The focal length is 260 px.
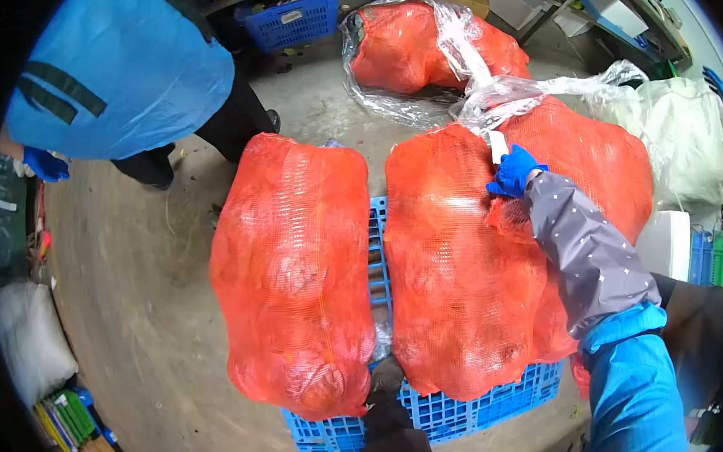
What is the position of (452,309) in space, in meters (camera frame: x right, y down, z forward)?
(0.206, 0.190, 0.537)

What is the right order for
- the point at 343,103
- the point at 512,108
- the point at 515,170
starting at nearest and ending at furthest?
1. the point at 515,170
2. the point at 512,108
3. the point at 343,103

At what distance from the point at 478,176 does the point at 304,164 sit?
0.389 metres

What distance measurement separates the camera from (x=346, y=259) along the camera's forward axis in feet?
1.902

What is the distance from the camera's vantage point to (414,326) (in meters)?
0.591

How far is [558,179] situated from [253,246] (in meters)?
0.551

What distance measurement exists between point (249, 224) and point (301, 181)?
14.4cm

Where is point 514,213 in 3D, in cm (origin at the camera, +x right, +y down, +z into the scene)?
(27.8, -2.6, 41.2)

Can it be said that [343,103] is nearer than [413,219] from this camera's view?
No

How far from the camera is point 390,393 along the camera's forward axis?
2.161 feet

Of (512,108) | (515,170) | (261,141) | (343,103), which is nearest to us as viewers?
(515,170)

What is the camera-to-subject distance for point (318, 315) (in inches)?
20.05

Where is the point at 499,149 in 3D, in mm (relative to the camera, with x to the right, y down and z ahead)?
(294, -169, 483)

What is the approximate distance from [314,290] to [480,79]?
29.53 inches

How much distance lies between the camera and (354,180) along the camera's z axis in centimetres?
65.0

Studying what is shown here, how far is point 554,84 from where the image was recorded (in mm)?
427

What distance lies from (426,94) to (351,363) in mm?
938

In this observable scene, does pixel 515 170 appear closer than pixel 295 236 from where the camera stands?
Yes

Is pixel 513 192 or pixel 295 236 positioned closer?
pixel 513 192

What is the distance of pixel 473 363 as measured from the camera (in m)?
0.501

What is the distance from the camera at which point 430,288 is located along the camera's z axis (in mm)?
549

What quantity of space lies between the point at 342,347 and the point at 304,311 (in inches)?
6.01

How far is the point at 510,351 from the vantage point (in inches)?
18.92
